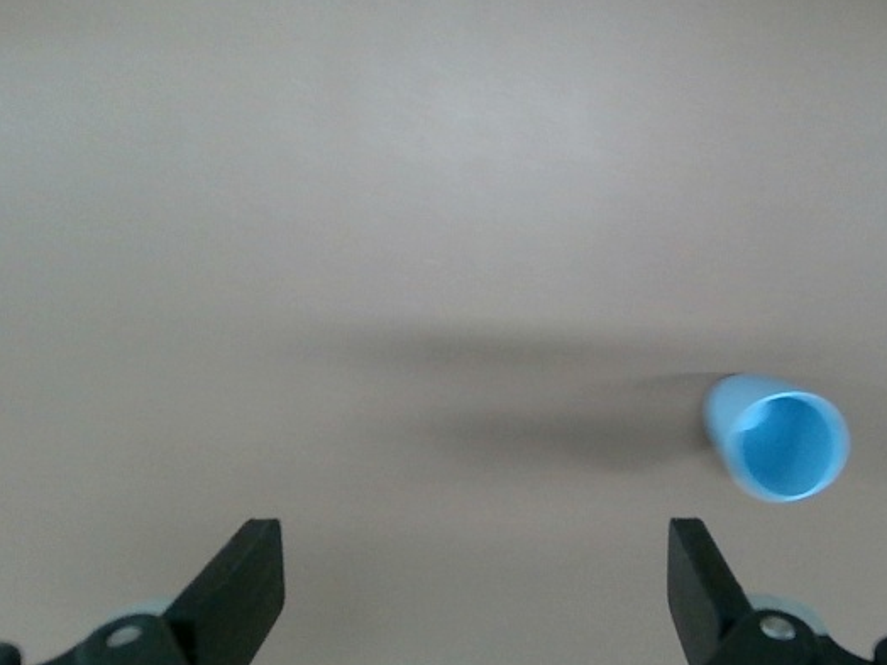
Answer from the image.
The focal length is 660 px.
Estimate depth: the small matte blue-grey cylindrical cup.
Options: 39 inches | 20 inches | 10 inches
20 inches
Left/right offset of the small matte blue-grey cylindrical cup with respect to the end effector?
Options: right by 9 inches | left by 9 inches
right by 9 inches
